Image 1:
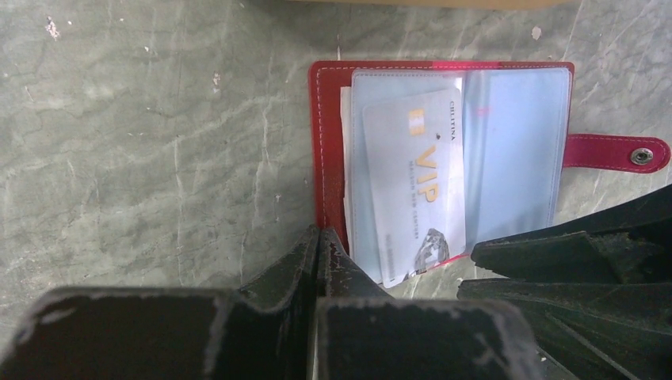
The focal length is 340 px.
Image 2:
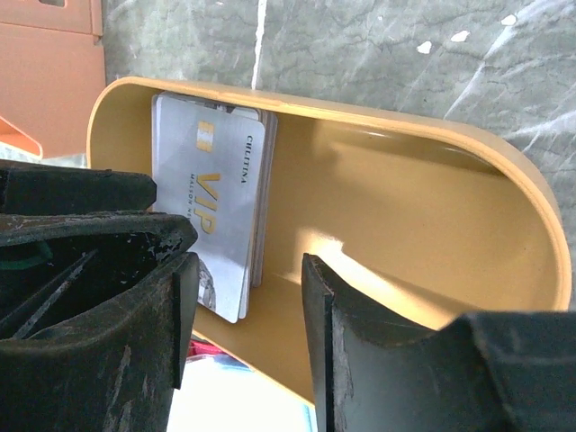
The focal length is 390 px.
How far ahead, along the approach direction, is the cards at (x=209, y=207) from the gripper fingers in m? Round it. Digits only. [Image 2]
0.02
